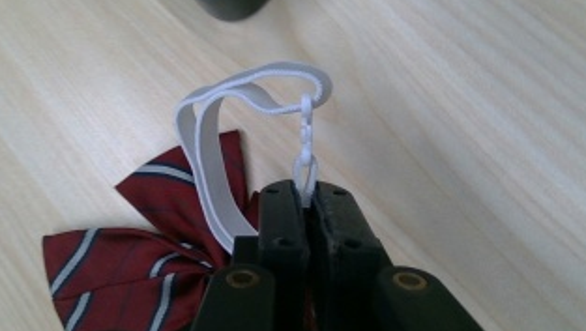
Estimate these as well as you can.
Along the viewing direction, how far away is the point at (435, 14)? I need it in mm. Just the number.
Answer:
174
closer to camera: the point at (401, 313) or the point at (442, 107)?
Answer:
point at (401, 313)
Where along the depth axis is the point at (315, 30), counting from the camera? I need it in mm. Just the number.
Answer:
181
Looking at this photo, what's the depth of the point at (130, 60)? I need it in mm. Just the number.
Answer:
194
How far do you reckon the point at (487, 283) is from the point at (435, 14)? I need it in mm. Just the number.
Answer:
111
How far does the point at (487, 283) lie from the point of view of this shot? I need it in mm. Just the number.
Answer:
166
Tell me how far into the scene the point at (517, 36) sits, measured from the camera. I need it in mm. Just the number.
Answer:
169
